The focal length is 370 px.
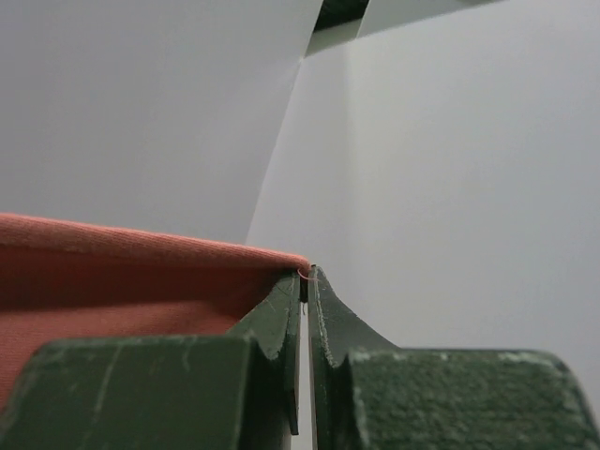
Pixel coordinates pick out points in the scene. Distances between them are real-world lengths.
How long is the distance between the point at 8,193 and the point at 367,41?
60.5cm

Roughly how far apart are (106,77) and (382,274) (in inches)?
18.70

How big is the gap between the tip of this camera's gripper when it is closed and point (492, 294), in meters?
0.34

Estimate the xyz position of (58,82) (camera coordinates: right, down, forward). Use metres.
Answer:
(-0.322, -0.193, 0.472)

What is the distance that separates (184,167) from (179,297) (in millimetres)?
534

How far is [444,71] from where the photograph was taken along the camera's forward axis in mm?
548

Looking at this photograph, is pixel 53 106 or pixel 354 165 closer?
pixel 53 106

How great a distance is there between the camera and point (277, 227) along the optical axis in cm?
66.9

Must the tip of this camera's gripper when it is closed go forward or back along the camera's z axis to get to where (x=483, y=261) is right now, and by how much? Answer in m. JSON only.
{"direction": "forward", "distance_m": 0.277}

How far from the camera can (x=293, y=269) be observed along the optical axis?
0.14 m

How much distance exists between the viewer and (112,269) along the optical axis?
106mm

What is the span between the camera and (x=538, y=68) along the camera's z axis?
0.47 metres

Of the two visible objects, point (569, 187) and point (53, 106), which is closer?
point (569, 187)

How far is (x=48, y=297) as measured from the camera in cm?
10.0

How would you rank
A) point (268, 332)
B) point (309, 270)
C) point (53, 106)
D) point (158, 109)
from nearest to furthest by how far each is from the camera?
point (268, 332) < point (309, 270) < point (53, 106) < point (158, 109)

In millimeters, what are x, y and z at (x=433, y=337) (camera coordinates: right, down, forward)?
(148, 124, 431)

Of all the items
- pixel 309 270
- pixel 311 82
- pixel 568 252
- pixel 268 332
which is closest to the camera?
pixel 268 332

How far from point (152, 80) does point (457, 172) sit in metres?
0.47

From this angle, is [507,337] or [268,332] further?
[507,337]

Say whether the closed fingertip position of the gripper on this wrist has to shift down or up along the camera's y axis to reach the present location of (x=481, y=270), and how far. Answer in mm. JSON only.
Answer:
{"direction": "down", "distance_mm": 28}

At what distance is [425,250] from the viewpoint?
47.5 cm

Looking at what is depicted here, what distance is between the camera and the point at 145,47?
556mm

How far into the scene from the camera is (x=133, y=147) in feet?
1.79

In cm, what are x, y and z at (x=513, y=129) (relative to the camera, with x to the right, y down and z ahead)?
(25.8, -12.7, 45.8)

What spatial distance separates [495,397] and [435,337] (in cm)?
43.4

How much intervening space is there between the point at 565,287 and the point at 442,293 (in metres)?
0.12

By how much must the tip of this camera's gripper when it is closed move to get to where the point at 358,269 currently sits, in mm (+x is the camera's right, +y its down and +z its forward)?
(74, 37, 377)
